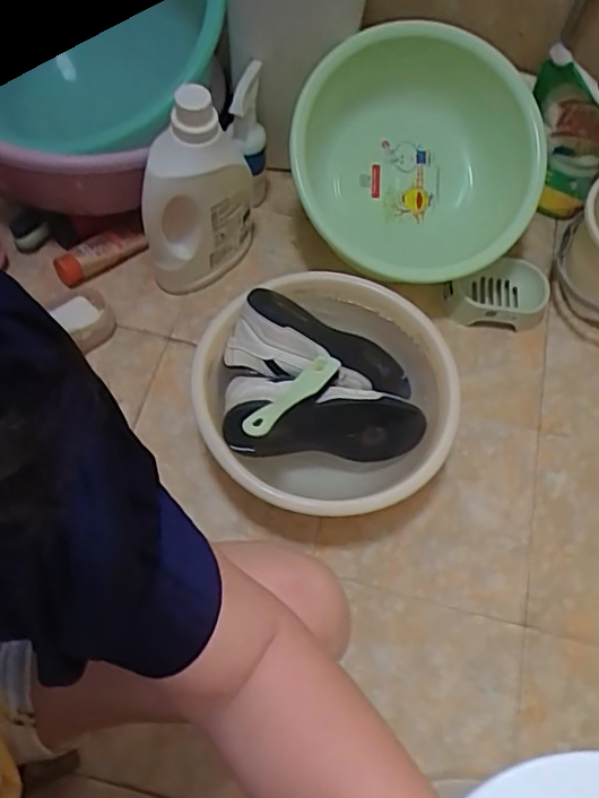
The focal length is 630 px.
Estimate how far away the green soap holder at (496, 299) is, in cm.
104.3
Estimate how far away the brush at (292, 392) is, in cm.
76.4
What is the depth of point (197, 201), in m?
0.830
